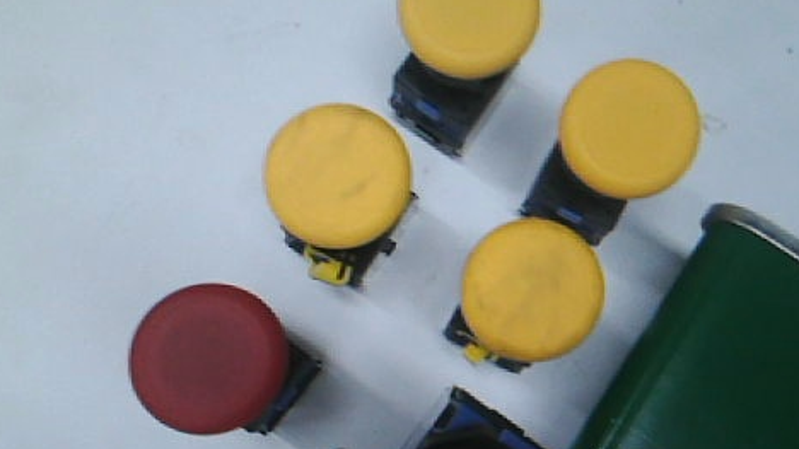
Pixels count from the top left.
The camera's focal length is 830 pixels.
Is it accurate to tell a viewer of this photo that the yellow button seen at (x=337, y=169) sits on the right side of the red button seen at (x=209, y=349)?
yes
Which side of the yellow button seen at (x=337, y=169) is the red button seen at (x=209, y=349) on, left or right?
left
